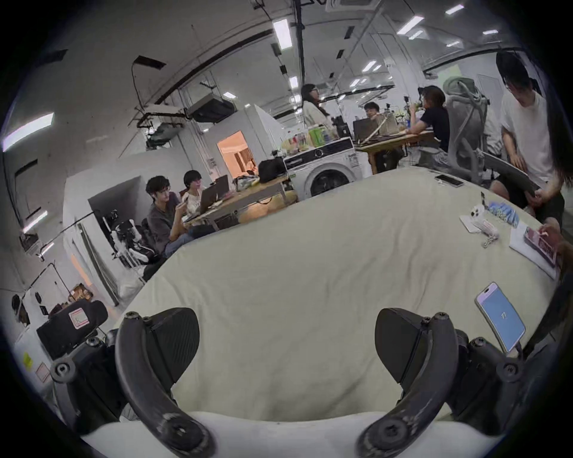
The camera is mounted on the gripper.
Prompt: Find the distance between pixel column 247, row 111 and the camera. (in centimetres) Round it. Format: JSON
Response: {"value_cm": 515}

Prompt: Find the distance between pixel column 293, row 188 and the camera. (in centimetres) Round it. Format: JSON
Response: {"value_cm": 144}

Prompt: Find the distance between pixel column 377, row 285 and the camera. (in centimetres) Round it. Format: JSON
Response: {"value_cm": 34}

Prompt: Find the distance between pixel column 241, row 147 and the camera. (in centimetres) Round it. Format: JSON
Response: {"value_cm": 580}

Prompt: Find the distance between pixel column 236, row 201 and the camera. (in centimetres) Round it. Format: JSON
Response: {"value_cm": 135}

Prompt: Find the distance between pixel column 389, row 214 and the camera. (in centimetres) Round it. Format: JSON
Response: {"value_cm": 56}

